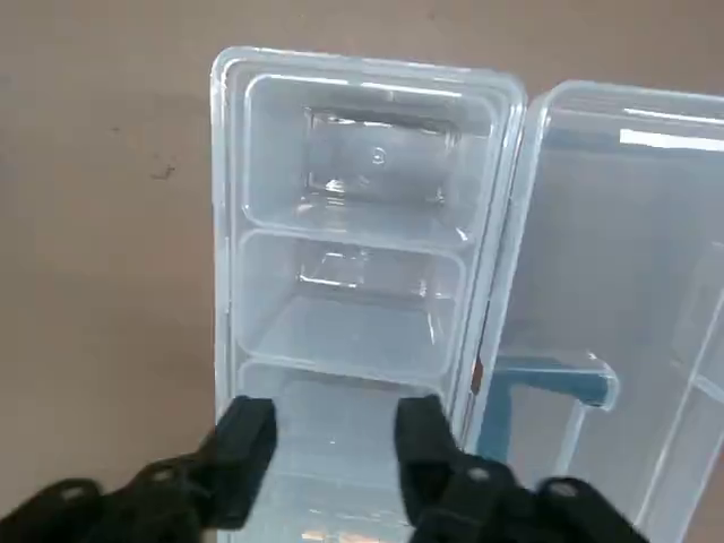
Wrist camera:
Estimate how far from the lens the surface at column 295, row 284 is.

0.268 metres

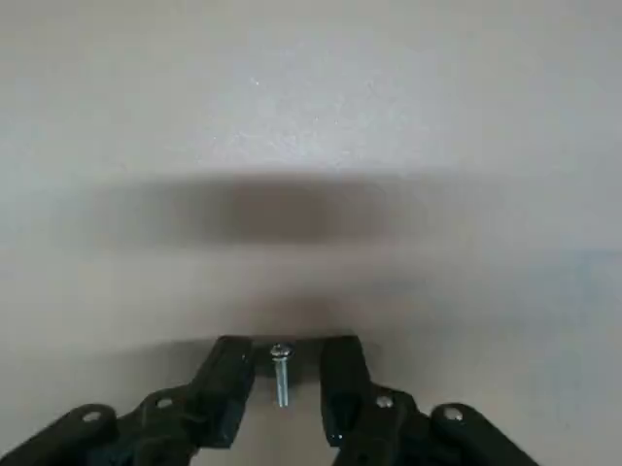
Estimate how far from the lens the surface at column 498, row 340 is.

0.166 metres

